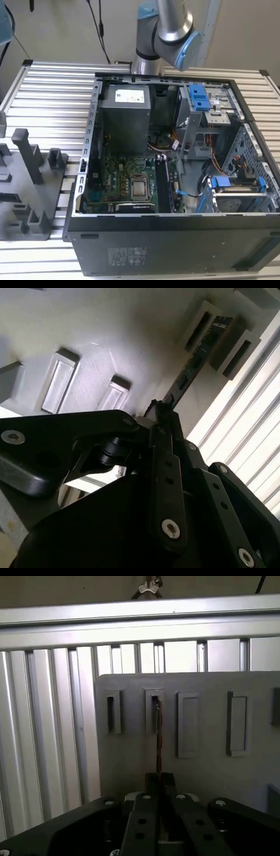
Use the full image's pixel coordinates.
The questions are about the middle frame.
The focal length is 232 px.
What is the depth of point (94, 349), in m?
0.18
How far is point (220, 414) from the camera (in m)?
0.22
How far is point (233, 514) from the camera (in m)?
0.08
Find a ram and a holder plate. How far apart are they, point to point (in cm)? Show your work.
Ram: at (193, 364), depth ≈ 15.2 cm
Holder plate: at (85, 334), depth ≈ 17.8 cm
Gap across the image ≈ 8.5 cm
Depth gap = 17.8 - 15.2 = 2.6 cm
Distance = √(gap across the image² + depth gap²) = √(8.5² + 2.6²) = 8.9 cm
